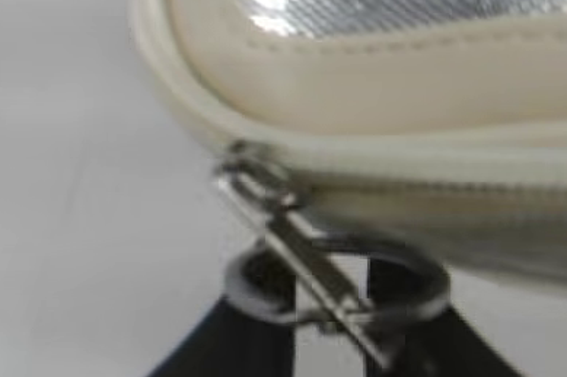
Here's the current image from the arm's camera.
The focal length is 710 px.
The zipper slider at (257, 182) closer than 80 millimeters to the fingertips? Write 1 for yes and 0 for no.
1
